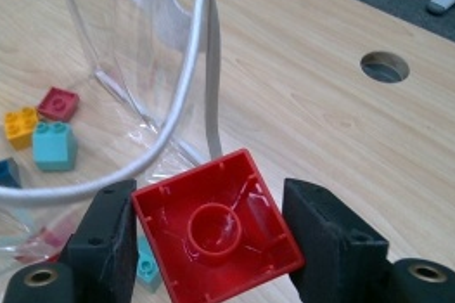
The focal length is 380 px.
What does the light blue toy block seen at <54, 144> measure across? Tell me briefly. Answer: Around 3.8cm, I'd say.
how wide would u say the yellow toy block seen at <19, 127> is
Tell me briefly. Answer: 2.7cm, roughly.
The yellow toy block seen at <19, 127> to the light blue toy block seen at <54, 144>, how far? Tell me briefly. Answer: Around 4.8cm.
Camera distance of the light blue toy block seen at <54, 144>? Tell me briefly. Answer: Approximately 33.5cm.
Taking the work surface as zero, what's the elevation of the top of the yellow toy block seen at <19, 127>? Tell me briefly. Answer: It reaches 2.4cm.
